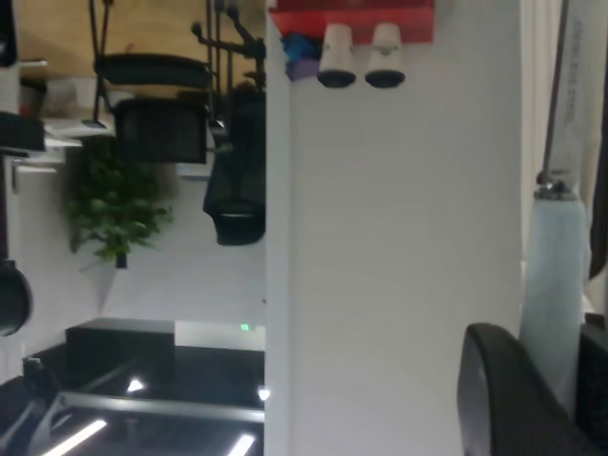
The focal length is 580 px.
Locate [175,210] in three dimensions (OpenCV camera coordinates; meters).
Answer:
(-1.260, -0.231, 5.438)

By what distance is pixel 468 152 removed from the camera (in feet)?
4.74

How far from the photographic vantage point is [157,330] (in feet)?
18.43

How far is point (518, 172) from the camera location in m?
1.41

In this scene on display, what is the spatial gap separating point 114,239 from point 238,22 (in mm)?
3380

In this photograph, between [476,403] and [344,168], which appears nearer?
[476,403]

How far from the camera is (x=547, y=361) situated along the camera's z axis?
105 mm

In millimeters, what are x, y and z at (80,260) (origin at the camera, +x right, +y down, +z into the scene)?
(-2241, 251, 5712)

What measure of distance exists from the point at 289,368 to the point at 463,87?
0.89 metres

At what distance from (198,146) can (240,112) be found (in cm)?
45.6

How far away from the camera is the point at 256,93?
11.219ft

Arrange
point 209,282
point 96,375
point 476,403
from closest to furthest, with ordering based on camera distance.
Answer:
point 476,403
point 209,282
point 96,375

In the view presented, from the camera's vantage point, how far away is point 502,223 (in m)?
1.43

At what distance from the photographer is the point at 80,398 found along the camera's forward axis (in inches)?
232.01

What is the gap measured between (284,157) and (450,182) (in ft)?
1.49

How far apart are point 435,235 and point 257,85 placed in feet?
7.21

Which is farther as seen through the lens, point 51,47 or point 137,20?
point 51,47

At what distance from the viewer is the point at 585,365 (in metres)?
0.11

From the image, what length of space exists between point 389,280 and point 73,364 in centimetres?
539.5

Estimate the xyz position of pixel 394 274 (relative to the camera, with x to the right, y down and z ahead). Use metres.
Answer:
(0.224, 0.104, 1.543)

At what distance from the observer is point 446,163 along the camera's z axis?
1465 millimetres

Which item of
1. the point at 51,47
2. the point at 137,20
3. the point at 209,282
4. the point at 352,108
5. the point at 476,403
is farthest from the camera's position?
the point at 209,282

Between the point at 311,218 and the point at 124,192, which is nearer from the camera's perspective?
the point at 311,218
